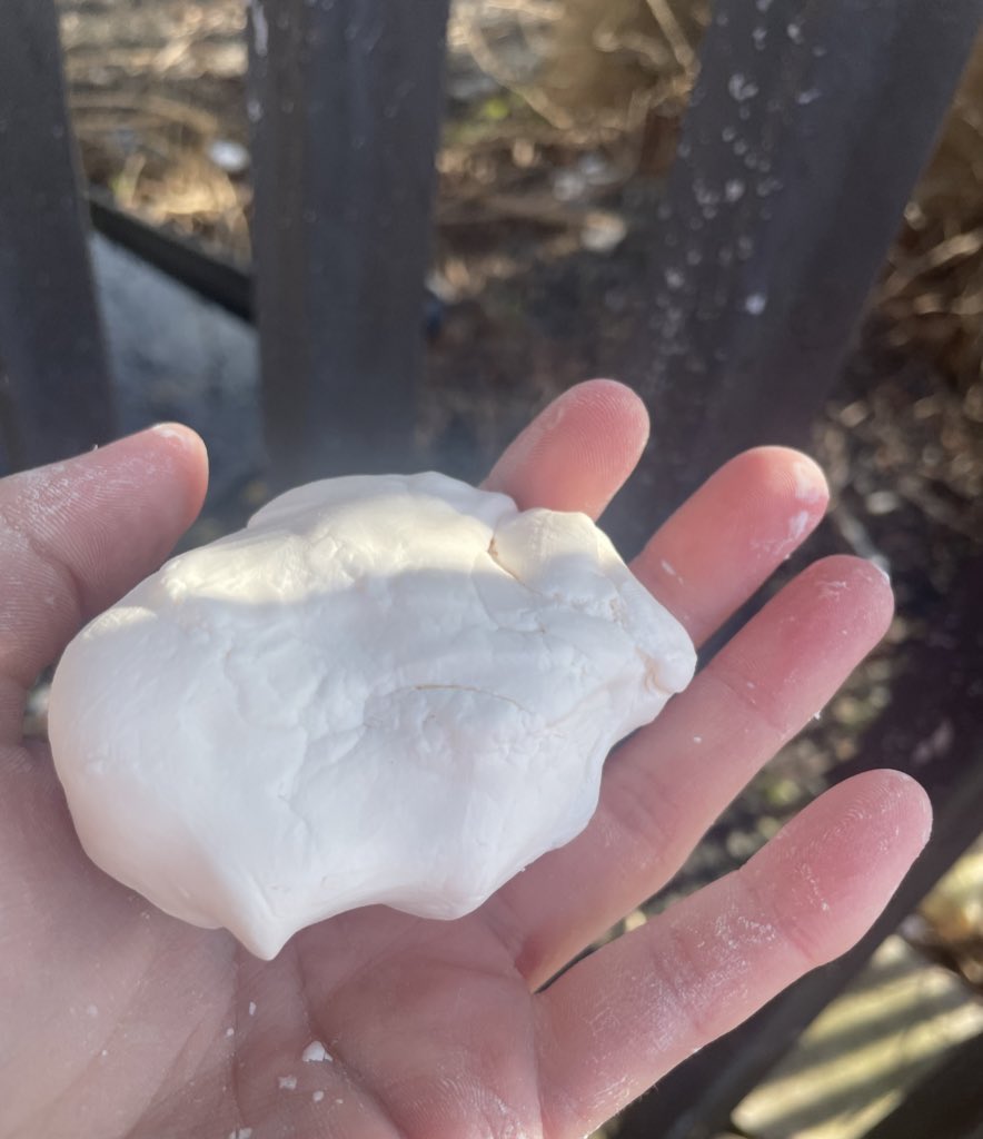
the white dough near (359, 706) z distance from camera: 25.0 cm
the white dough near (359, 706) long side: 10.0 cm
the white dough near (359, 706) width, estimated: 7.1 cm
